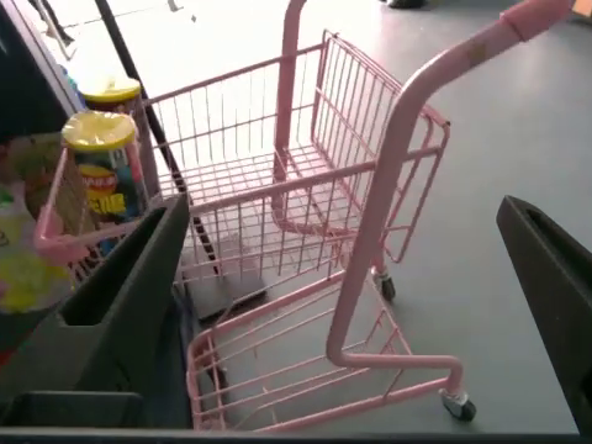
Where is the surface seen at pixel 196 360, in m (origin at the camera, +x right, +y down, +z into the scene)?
(-0.248, 0.348, 1.021)

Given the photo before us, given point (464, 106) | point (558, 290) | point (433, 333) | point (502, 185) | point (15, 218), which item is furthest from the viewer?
point (464, 106)

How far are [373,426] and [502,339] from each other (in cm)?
45.1

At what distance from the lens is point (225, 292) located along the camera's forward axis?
4.257 ft

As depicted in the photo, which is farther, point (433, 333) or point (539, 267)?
point (433, 333)

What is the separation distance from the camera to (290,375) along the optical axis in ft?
3.58

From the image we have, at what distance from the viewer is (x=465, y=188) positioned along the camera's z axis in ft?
5.20

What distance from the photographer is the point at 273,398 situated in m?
1.04

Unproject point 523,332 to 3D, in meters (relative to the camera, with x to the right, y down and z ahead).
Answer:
(0.649, 0.315, 1.129)

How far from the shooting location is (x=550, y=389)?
1010 millimetres

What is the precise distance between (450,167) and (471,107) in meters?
0.57

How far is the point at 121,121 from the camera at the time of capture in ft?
1.40

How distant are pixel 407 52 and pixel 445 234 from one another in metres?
1.82

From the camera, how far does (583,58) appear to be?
236.7 centimetres

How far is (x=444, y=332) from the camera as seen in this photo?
3.806ft

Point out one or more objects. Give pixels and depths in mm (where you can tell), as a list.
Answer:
- cart (412, 111)
- blue can (102, 167): 425 mm

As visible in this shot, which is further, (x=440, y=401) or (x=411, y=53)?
(x=411, y=53)

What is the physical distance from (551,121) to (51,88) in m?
2.05
